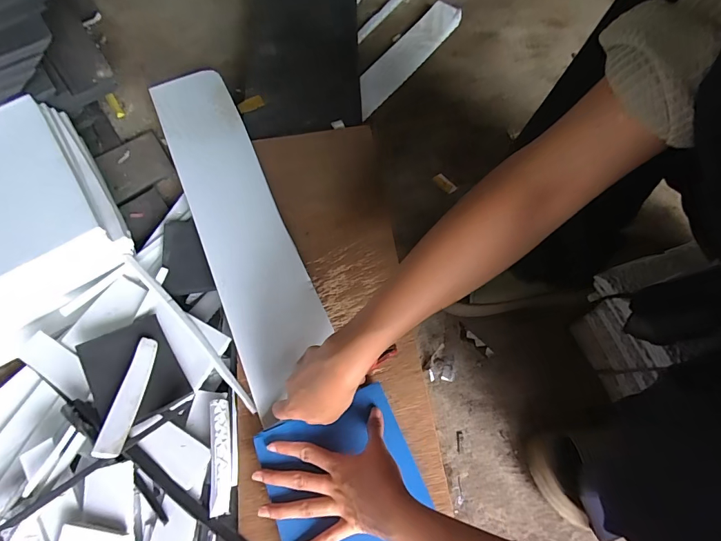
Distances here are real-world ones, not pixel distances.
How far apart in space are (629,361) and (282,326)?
1.455ft

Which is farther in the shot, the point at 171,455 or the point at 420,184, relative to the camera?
the point at 420,184

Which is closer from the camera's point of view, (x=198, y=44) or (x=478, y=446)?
(x=478, y=446)

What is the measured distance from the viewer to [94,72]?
2.080 feet

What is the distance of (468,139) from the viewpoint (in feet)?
2.400

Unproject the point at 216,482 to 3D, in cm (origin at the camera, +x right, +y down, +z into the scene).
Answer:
(-15.3, 22.6, 41.1)

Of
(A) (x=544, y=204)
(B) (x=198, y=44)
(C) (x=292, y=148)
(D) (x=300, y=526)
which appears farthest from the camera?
(B) (x=198, y=44)

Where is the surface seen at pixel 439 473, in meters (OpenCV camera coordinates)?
(0.087, 0.223, 0.425)

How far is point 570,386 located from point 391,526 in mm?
342

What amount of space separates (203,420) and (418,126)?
0.612 meters

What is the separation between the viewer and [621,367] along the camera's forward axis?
49.5 cm

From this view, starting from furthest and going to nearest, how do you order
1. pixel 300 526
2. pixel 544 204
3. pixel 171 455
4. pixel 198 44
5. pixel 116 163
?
pixel 198 44 → pixel 116 163 → pixel 171 455 → pixel 300 526 → pixel 544 204

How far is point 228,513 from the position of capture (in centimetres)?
41.3

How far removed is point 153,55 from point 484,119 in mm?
724

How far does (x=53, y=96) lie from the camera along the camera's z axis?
59.5 centimetres

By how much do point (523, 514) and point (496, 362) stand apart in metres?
0.184

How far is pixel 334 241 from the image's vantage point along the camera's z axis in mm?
549

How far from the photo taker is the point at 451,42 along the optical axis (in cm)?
86.9

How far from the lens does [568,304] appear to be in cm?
57.2

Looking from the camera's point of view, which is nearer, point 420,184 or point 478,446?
point 478,446

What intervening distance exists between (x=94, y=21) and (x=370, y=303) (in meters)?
1.048

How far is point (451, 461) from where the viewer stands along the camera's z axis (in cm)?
49.1

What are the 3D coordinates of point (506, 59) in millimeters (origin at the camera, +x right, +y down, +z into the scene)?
(319, -460, 841)
